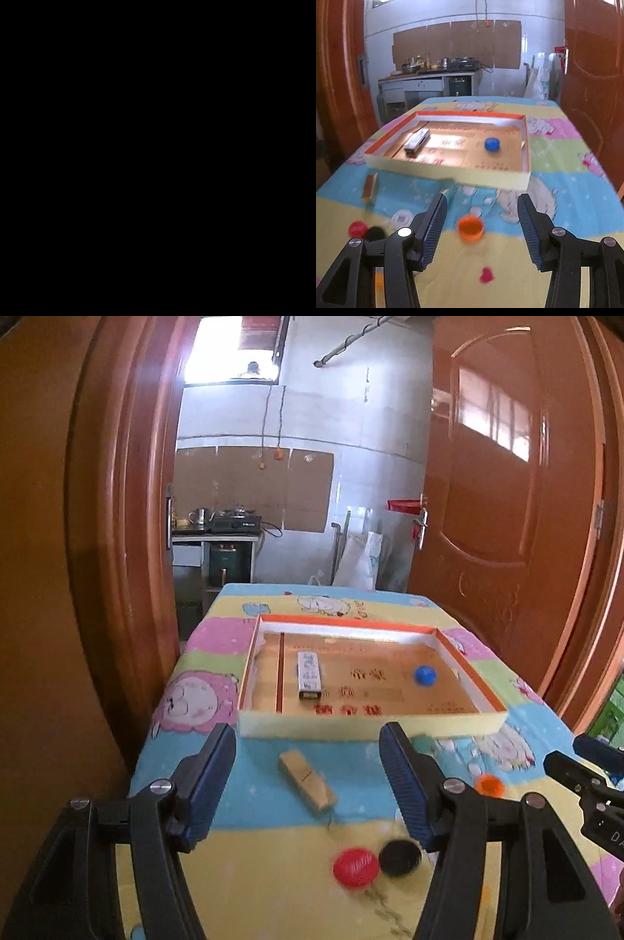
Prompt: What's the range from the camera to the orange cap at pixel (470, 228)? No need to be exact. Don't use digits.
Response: eight inches

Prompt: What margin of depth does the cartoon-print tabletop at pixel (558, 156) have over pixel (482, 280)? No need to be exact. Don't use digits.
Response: seven inches

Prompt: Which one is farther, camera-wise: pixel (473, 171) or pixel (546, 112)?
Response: pixel (546, 112)

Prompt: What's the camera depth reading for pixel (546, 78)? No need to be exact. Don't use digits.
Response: fifty-six inches

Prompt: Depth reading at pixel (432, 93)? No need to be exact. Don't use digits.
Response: seventy-nine inches

